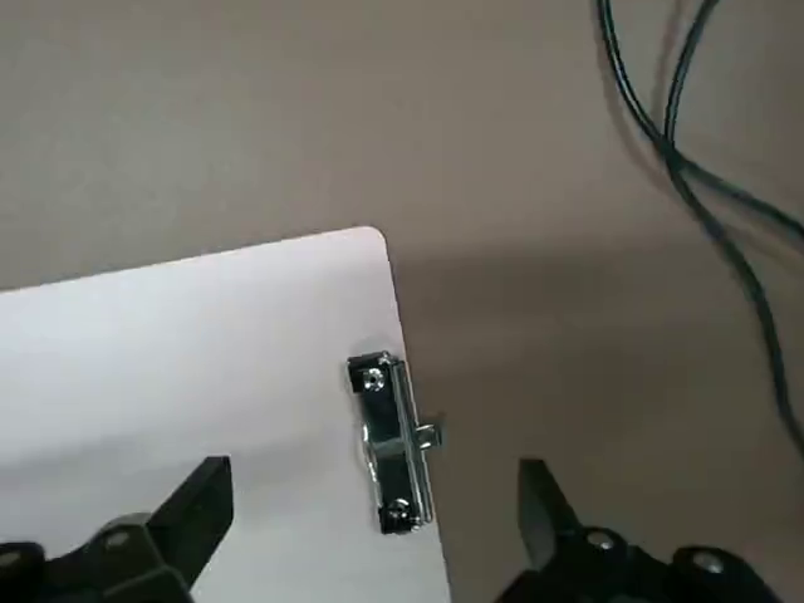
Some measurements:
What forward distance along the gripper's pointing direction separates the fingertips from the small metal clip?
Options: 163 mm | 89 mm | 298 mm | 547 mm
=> 89 mm
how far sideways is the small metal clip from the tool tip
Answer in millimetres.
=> Right 2 mm.
